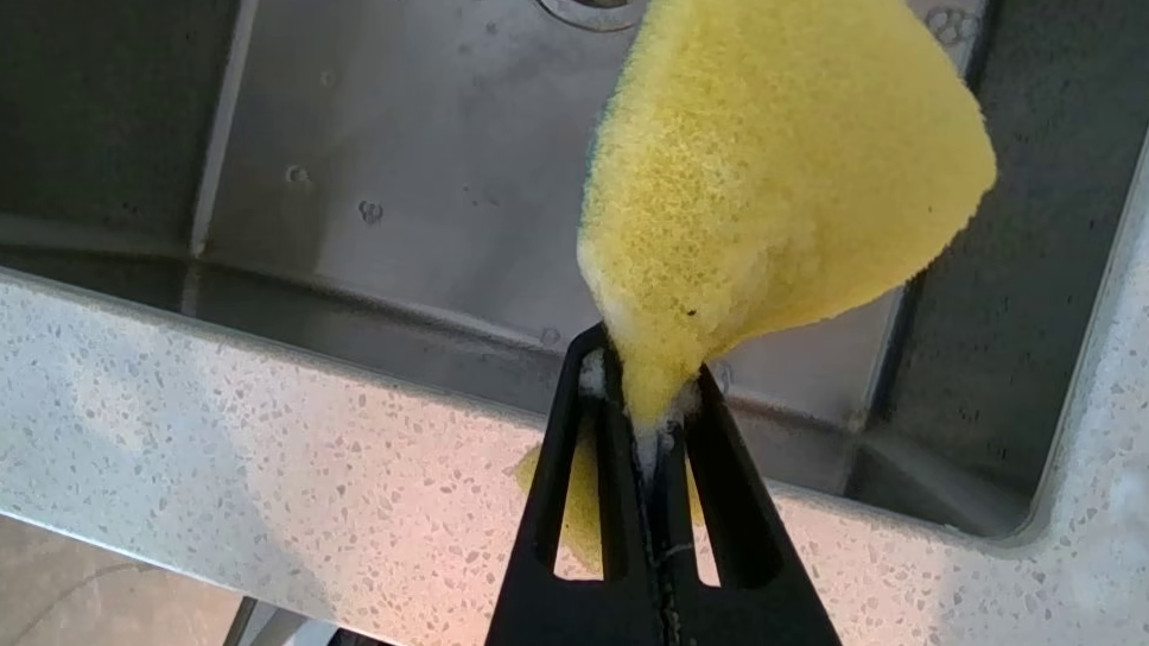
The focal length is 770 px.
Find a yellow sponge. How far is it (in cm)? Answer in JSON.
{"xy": [791, 171], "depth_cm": 9.6}
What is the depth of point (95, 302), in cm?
32.4
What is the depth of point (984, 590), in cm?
27.2
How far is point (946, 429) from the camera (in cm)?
37.3
